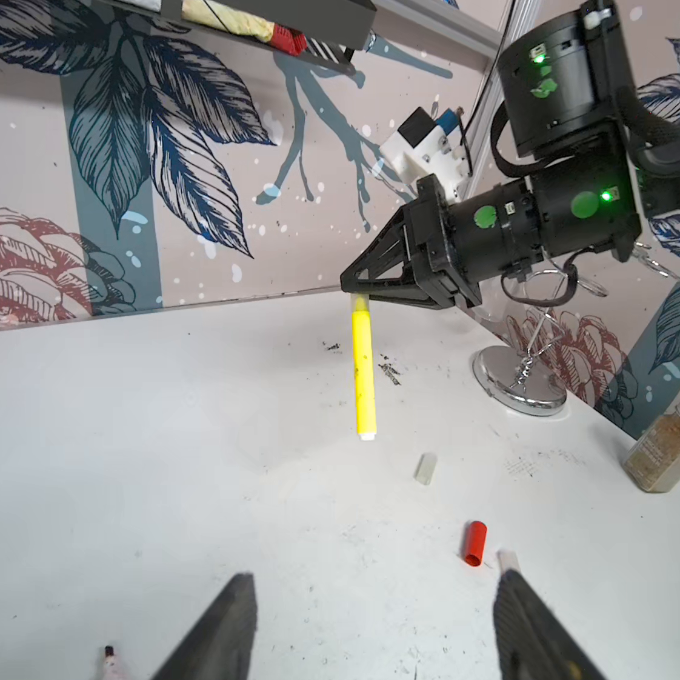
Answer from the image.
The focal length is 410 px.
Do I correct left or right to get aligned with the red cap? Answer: Looks like right.
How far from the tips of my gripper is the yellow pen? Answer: Around 24.2 cm to the yellow pen.
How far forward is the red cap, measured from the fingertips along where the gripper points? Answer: About 20.6 cm, forward only.
